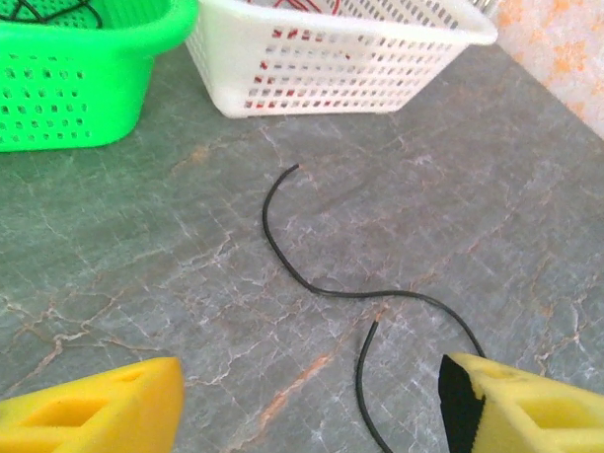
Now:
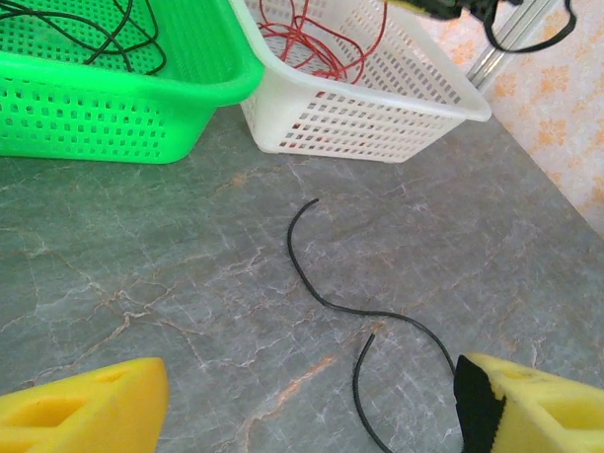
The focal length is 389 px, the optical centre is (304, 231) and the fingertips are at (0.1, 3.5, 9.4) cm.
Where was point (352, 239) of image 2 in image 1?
[344, 207]
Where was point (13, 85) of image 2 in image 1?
out of view
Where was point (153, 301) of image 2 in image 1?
[93, 316]
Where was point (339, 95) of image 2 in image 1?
[303, 29]
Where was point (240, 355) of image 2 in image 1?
[209, 370]
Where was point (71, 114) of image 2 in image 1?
out of view
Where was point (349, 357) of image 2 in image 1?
[350, 353]
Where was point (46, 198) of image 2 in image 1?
out of view
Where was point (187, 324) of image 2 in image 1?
[138, 339]
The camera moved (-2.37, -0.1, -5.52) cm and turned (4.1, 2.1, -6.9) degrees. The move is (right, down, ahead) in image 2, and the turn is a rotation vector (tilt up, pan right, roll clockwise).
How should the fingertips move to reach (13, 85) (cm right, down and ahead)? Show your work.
Same point in image 1: out of view, so can't triangulate
Estimated depth ≈ 19.7 cm
Right of the camera ≈ -14.9 cm
Down from the camera ≈ -7.5 cm
Offset = (right, down, depth) - fingertips = (-14.9, -7.5, 19.7) - (0.1, 3.5, 9.4) = (-15.0, -11.0, 10.3) cm
Between the fingers? no
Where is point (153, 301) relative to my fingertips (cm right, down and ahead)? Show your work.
Same point in image 1: (93, 316)
Lens distortion: small
Without the rotation = (93, 316) rotated by (-4.1, -2.1, 6.9) degrees = (60, 320)
Disparity in x = 60 - 153 = -93 px
Pixels from centre = 60 - 304 = -244 px
Depth = (focal length · move right - pixels from centre · move ahead) / disparity = (389 · (-2.37) - (-244) · (-5.52)) / (-93) = (-921.93 - 1346.88) / (-93) = -2268.81 / (-93) = 24.4 cm
Right of the camera = (x - centre x) · depth / focal length = (153 - 304) · 24.4 / 389 = -9.5 cm
Down from the camera = (y - centre y) · depth / focal length = (301 - 231) · 24.4 / 389 = 4.4 cm
Offset = (right, down, depth) - fingertips = (-9.5, 4.4, 24.4) - (0.1, 3.5, 9.4) = (-9.6, 0.9, 15.0) cm
Between the fingers? no
